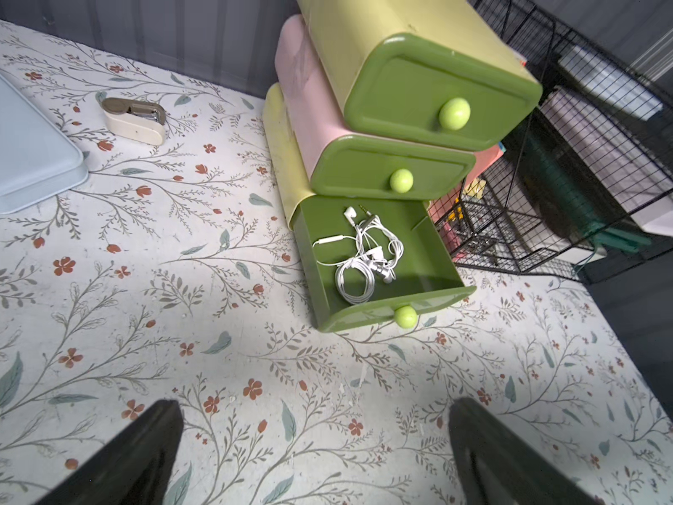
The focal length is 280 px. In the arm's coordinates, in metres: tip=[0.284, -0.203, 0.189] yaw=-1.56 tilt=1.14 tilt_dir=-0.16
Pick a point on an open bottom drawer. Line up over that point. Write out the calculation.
Open bottom drawer: pixel (432, 263)
Spot straight below the gripper: (235, 449)
Error right in the image ~ 0.233 m
Error up in the image ~ 0.204 m
Image right, in the arm's axes = (cos(yaw), sin(yaw)) = (cos(-1.56), sin(-1.56)) = (0.011, -1.000)
Image up, in the arm's axes = (-sin(yaw), cos(yaw)) = (1.000, 0.011)
Move = error right * image right + error up * image up = 0.233 * (0.011, -1.000) + 0.204 * (1.000, 0.011) = (0.207, -0.231) m
Goal = tip + move = (0.284, -0.203) + (0.207, -0.231) = (0.491, -0.434) m
Distance to move = sqrt(0.207**2 + (-0.231)**2) = 0.310 m
Lined up to begin with (within 0.02 m)? 0.310 >= 0.02, so no
